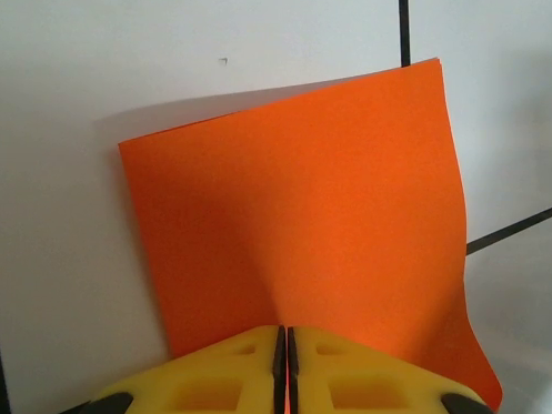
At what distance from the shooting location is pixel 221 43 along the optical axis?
8.1cm

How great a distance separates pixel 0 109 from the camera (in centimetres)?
6.2

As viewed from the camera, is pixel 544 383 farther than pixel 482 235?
Yes

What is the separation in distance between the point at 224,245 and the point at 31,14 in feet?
0.165

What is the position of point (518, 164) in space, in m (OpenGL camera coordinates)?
(0.087, 0.015, -0.156)

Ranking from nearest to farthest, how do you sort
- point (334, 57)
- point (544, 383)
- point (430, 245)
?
point (334, 57) → point (430, 245) → point (544, 383)

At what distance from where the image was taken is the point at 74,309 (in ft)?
0.235

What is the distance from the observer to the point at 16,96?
6.3 centimetres

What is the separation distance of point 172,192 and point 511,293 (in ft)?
0.457

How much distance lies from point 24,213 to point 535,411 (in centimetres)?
20.9

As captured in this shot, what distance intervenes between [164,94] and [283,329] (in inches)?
1.98

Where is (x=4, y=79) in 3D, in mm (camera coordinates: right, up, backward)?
(-39, 18, -62)

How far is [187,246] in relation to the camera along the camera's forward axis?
0.082 m

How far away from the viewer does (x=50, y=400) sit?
7.1cm

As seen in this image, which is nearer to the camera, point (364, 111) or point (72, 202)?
point (72, 202)

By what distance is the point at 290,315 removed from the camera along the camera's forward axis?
0.100 m

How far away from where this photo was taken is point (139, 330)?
0.078 metres

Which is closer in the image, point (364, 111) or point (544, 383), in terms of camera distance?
point (364, 111)

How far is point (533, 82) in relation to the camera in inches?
6.20

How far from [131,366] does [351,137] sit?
0.220 feet

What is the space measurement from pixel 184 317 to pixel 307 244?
0.032 meters

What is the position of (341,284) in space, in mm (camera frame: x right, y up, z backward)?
(16, -19, -108)

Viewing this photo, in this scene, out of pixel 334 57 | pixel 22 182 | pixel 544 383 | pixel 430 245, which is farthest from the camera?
pixel 544 383
